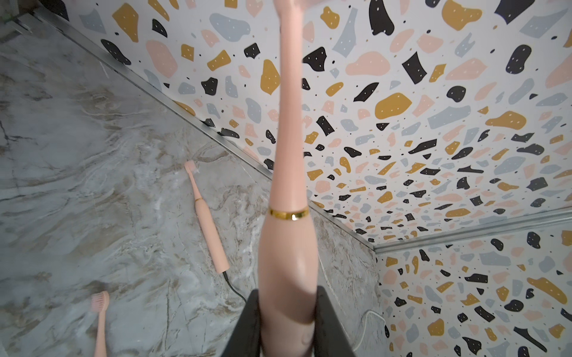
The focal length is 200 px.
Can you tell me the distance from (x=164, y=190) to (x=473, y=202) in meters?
0.845

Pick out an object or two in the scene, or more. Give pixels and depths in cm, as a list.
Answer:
- pink electric toothbrush [289, 247]: 6.5 cm

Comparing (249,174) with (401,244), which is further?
(401,244)

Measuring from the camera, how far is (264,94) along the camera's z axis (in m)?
0.419

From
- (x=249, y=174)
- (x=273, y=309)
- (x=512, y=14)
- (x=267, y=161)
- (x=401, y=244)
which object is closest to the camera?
(x=273, y=309)

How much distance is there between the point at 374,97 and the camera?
1.315 feet

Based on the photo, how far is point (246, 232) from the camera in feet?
1.491

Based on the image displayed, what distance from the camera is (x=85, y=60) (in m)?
0.340

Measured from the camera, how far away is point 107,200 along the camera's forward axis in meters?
0.301

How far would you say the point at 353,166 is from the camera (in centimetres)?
56.1

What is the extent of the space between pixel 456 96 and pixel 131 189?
603 mm

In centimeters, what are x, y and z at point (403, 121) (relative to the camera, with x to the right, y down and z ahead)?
(26.3, -13.1, 43.5)

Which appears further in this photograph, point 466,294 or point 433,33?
point 466,294

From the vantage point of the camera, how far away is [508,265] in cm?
64.3

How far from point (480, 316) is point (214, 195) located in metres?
0.885

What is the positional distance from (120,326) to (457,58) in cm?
63.5

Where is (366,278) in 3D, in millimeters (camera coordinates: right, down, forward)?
(319, 327, 759)

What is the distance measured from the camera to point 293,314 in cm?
6.8
